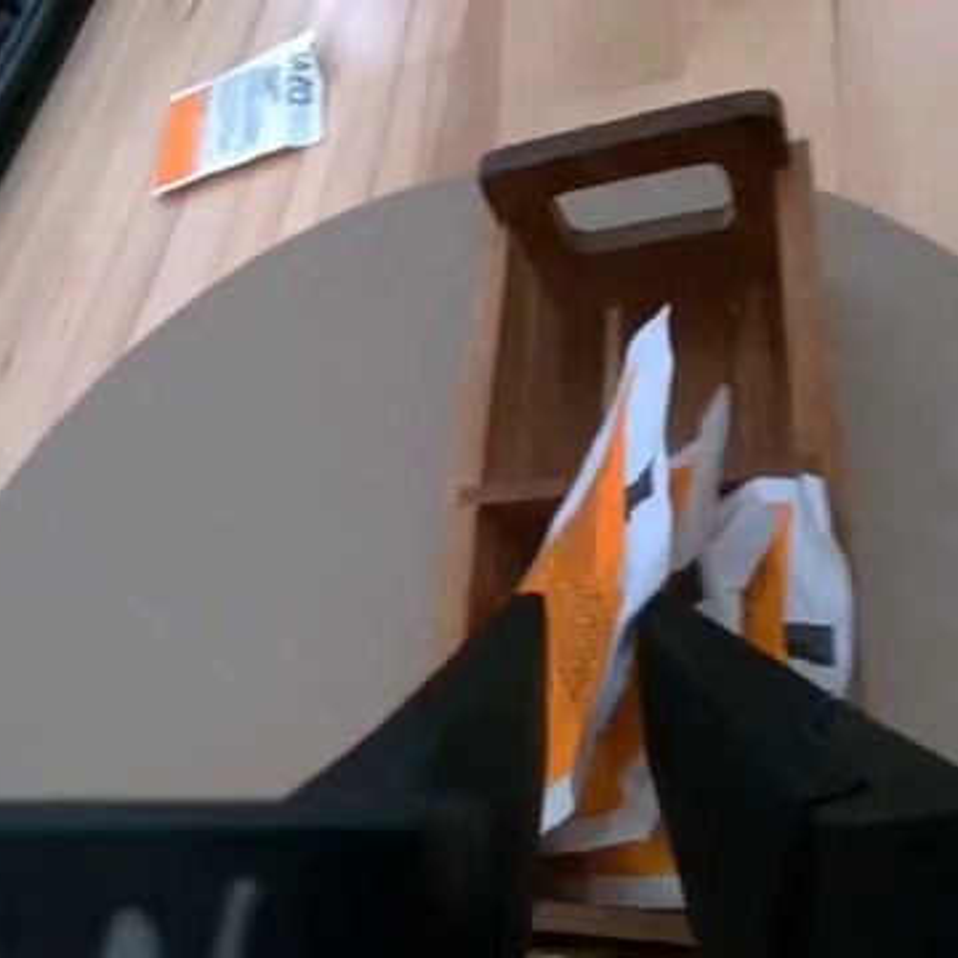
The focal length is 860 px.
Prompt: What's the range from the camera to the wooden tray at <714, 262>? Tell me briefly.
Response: Depth: 21.6 cm.

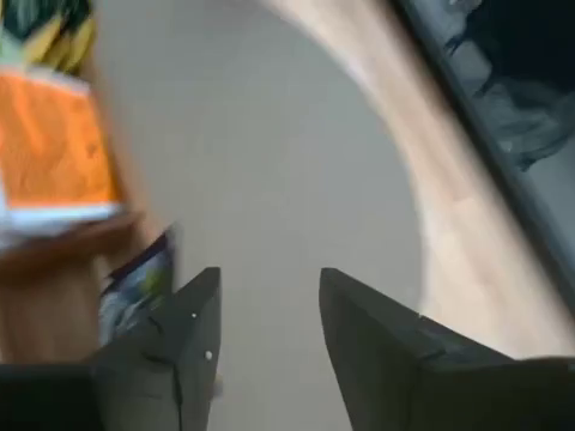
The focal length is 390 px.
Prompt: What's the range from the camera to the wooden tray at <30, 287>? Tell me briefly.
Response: Depth: 18.6 cm.

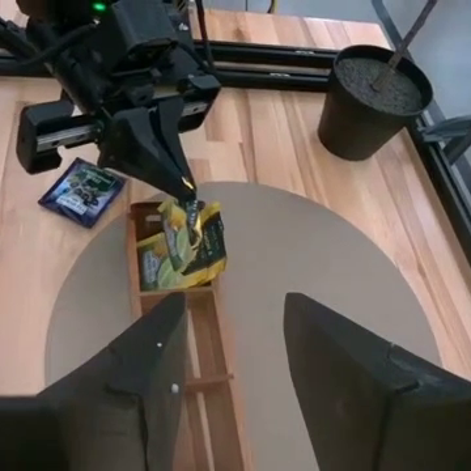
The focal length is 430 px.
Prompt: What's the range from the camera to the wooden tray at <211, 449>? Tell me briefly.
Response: Depth: 34.2 cm.

